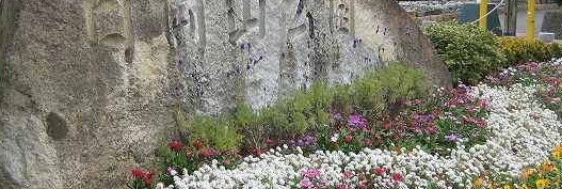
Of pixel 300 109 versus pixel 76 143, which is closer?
pixel 76 143

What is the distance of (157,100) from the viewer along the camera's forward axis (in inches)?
194

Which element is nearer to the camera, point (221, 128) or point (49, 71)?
point (49, 71)

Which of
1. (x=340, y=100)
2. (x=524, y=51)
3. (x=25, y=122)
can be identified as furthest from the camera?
(x=524, y=51)

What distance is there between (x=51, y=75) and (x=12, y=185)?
61cm

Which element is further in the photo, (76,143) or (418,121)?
(418,121)

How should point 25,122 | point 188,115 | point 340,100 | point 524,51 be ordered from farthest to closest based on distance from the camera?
point 524,51 → point 340,100 → point 188,115 → point 25,122

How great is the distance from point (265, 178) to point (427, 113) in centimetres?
257

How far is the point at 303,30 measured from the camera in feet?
20.9

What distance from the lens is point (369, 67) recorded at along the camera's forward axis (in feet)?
23.2

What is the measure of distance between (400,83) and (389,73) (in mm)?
133

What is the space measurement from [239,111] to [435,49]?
3.81m

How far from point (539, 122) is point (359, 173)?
275cm

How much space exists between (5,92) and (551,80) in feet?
21.9

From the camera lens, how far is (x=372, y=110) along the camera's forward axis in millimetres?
6662

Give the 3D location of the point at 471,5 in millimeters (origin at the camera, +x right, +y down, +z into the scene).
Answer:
(3471, -1609, 14680)

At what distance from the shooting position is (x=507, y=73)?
942cm

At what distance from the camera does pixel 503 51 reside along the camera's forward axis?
10.2 meters

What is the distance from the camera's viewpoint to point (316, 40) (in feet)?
21.2

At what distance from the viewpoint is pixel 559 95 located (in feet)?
26.9

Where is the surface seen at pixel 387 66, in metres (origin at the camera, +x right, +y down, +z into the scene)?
(0.96, -0.25, 7.30)

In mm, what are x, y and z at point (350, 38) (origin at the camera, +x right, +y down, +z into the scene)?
(591, -473, 6895)

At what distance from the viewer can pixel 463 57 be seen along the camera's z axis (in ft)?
28.7
